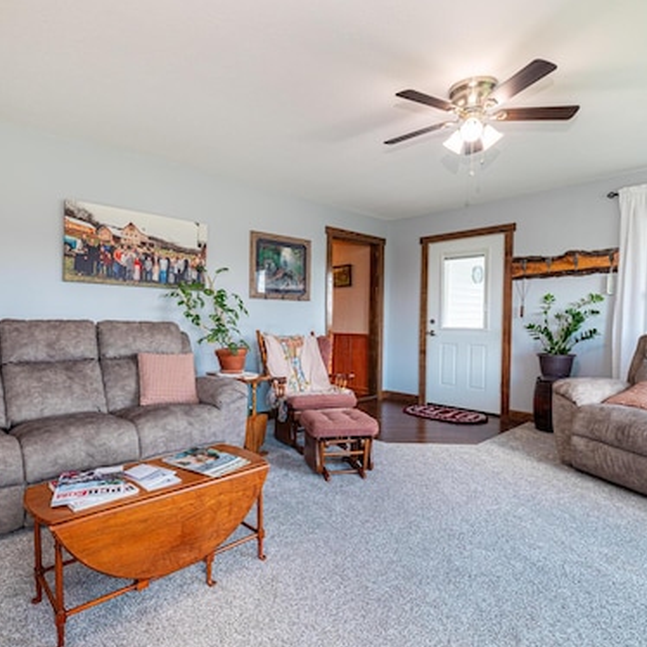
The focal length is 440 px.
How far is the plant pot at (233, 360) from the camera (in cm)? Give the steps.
Opposite edges: (214, 353), (247, 353)
Real span ≈ 27.9 cm
Apparent span = 247 - 214 = 33 px
Depth = focal length · real span / apparent span = 440 · 27.9 / 33 = 372.0 cm
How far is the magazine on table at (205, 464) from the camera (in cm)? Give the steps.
Opposite edges: (162, 460), (248, 463)
Real span ≈ 38.2 cm
Apparent span = √((248 - 162)² + (463 - 460)²) = 86 px
Depth = focal length · real span / apparent span = 440 · 38.2 / 86 = 195.4 cm
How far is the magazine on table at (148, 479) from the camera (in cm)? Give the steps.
Opposite edges: (123, 472), (179, 483)
Real span ≈ 22.7 cm
Apparent span = √((179 - 123)² + (483 - 472)²) = 57 px
Depth = focal length · real span / apparent span = 440 · 22.7 / 57 = 175.2 cm
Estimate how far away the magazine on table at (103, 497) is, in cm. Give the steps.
Opposite edges: (69, 508), (137, 487)
Real span ≈ 24.7 cm
Apparent span = √((137 - 69)² + (508 - 487)²) = 71 px
Depth = focal length · real span / apparent span = 440 · 24.7 / 71 = 153.1 cm
